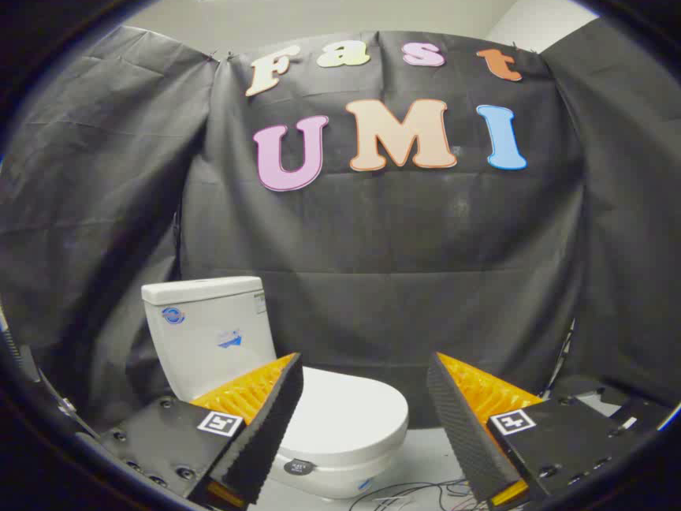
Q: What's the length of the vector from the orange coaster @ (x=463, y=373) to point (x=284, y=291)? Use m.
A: I can't answer that: there isn't an orange coaster in the photo.
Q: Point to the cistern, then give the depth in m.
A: (x=208, y=335), 0.559 m
